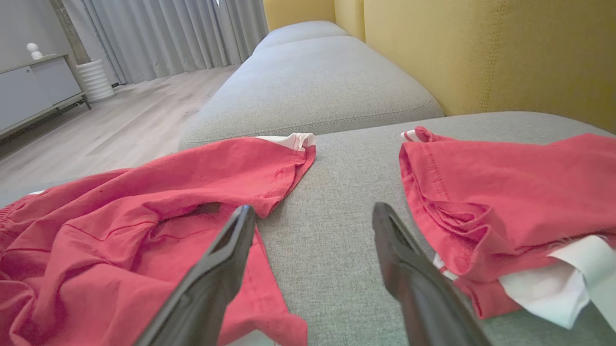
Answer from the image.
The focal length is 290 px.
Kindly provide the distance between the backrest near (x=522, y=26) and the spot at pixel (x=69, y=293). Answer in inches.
About 24.1 in.
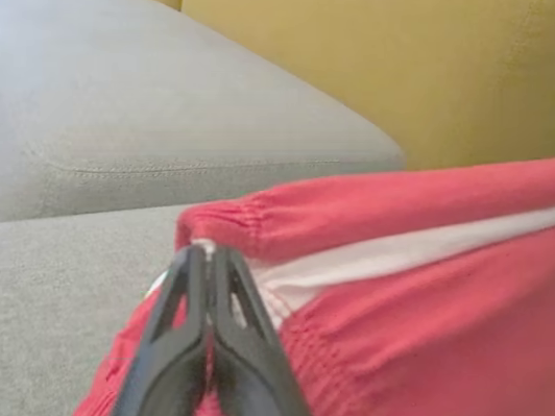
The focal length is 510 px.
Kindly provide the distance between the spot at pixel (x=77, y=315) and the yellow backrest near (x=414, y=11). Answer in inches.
About 28.9 in.
